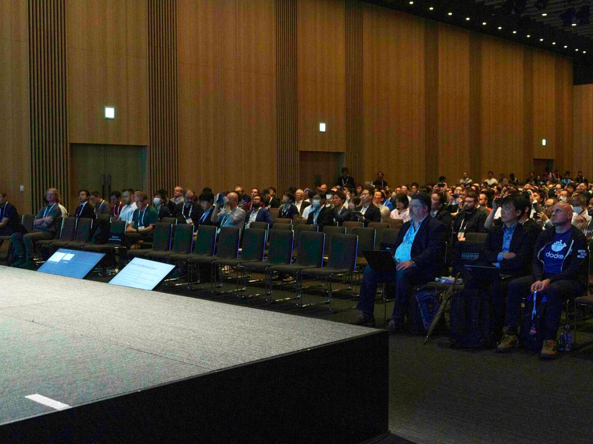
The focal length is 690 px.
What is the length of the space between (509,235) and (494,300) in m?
0.63

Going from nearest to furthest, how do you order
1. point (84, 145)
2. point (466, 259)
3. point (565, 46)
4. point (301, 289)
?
1. point (466, 259)
2. point (301, 289)
3. point (84, 145)
4. point (565, 46)

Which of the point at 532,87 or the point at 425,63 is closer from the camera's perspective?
the point at 425,63

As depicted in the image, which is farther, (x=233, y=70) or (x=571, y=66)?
(x=571, y=66)

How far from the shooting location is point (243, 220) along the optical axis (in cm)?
967

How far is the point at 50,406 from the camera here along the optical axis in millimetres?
2362

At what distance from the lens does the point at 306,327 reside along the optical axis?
3.58 m

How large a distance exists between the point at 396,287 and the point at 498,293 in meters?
1.05

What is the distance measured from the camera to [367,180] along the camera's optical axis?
18.4 meters

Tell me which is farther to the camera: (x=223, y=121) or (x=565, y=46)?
(x=565, y=46)

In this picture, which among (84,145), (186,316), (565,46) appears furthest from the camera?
(565,46)

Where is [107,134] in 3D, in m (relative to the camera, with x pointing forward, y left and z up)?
(13.66, 3.62, 1.71)

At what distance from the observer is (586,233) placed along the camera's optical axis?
7.18 m

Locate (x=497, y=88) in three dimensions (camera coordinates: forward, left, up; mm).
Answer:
(22205, -6658, 4430)

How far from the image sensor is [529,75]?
23516 mm

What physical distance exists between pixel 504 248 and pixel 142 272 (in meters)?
3.13

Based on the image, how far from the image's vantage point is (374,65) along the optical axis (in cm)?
1843

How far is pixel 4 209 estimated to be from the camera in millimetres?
11331

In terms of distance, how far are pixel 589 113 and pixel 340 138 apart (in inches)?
511

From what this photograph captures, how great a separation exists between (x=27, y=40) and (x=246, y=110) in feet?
15.6

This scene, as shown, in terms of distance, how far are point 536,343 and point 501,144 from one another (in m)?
18.2

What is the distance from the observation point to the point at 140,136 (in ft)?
46.2

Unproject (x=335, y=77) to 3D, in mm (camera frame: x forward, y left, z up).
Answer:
(17453, -997, 3694)
